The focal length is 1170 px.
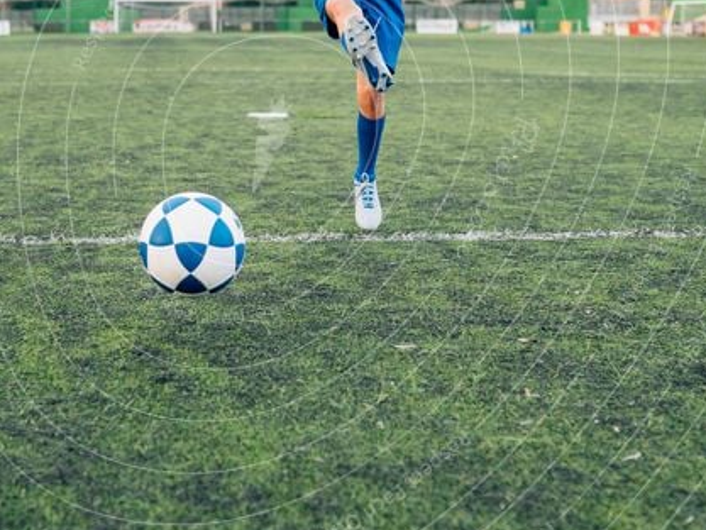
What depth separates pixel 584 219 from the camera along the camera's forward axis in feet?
22.9

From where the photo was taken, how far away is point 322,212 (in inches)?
279

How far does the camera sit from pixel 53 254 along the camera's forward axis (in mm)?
5829

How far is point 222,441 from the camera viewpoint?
137 inches

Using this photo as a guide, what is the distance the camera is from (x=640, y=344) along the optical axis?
449cm

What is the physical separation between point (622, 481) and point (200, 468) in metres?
1.15

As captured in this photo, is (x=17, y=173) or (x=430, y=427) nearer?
(x=430, y=427)

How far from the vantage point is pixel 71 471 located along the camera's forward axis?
3.26 meters

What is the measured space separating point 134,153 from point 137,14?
4797 cm

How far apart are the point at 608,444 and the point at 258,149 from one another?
6777 mm

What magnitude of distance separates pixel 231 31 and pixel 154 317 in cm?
4911

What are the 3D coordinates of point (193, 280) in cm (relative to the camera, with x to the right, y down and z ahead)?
(-67, 6, 493)

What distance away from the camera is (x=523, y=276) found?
546 cm

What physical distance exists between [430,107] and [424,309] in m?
9.46

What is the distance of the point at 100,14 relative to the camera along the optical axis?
5493cm

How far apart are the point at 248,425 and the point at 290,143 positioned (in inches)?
278

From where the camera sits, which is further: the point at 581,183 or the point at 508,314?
the point at 581,183

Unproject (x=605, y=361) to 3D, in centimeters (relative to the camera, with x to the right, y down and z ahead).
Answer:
(90, 34, 430)

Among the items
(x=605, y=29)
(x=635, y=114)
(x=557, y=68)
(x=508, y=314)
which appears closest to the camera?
(x=508, y=314)

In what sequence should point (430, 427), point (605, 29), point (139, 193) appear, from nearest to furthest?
1. point (430, 427)
2. point (139, 193)
3. point (605, 29)

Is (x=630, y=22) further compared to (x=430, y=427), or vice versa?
(x=630, y=22)

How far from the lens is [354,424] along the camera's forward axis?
3.65 meters

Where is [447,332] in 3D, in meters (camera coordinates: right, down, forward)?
(0.36, 0.26, 4.59)
